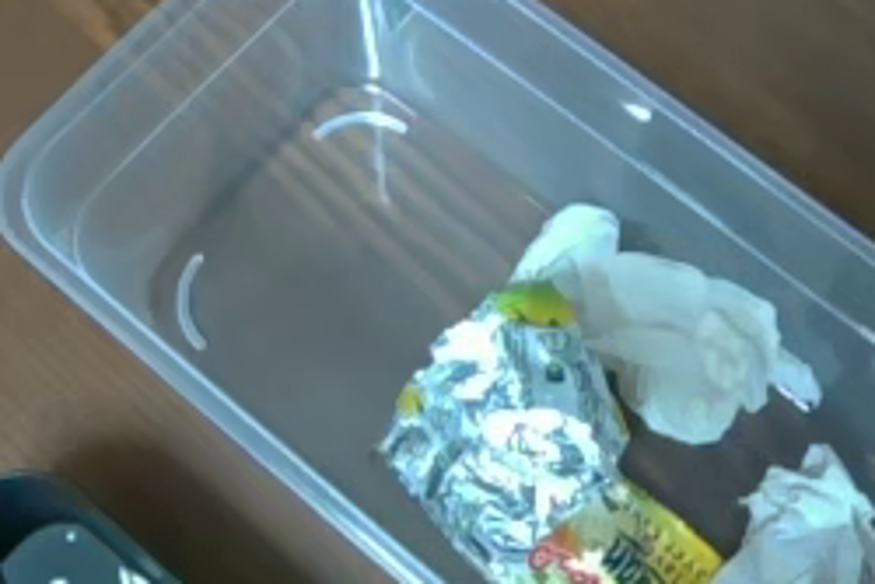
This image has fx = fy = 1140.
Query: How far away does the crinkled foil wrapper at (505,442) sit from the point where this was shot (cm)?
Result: Approximately 31.5 cm.
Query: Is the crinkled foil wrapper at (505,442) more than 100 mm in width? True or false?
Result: False
